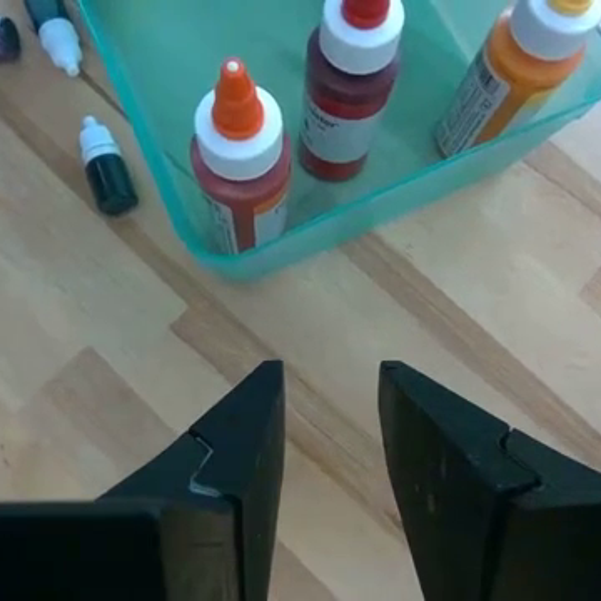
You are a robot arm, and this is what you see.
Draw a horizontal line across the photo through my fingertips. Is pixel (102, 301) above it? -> yes
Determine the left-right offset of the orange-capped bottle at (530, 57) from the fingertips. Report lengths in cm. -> right 7.6
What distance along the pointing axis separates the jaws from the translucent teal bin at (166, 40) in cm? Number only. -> 21.4
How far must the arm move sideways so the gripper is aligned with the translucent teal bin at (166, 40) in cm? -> left 7.6
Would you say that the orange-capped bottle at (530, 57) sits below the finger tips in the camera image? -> no
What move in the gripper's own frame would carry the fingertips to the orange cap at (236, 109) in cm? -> left 2.6, up 5.2 and forward 6.8
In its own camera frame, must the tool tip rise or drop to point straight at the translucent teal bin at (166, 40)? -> up
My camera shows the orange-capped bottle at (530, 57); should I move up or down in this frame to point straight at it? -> up
